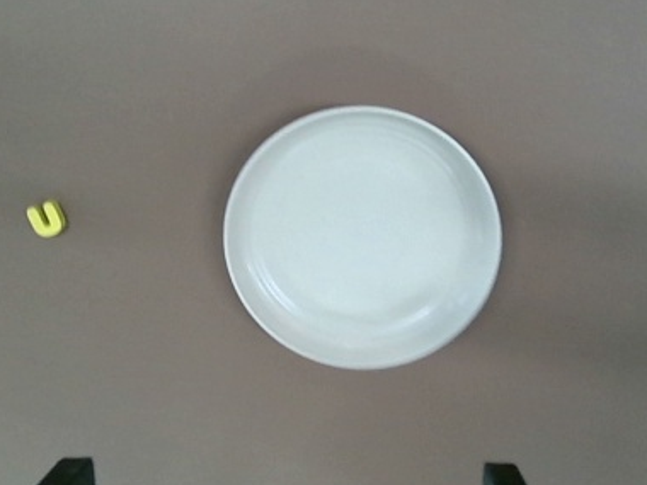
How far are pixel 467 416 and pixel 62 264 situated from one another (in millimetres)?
351

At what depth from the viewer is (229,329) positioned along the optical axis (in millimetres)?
534

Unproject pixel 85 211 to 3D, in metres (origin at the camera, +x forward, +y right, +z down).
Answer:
(0.509, -0.182, -0.024)

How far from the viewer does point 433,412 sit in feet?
1.790

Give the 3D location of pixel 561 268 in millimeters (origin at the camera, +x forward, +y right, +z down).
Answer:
(494, 180, 19)

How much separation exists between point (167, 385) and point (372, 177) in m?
0.249

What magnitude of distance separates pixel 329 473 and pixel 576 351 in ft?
0.768

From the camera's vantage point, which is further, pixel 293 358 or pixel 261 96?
pixel 293 358

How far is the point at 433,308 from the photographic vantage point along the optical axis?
1.654 ft

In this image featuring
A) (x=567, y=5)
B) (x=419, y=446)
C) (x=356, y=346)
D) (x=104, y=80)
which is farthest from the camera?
(x=419, y=446)

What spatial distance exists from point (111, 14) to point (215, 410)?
32.4 cm

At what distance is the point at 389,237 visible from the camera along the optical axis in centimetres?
49.2

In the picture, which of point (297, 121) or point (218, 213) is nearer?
point (297, 121)

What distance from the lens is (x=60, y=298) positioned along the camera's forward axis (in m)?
0.537

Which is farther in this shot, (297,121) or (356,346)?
(356,346)

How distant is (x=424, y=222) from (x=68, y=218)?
27.3 cm

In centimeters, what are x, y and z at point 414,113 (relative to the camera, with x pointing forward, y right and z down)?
(46.4, 6.5, -9.2)

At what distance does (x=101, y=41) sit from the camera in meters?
0.464

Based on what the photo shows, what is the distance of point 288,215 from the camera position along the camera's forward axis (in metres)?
0.492

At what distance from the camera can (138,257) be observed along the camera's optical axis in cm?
51.9

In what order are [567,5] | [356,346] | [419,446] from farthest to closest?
[419,446] → [356,346] → [567,5]

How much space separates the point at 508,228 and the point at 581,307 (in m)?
0.088

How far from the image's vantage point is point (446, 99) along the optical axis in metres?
0.459
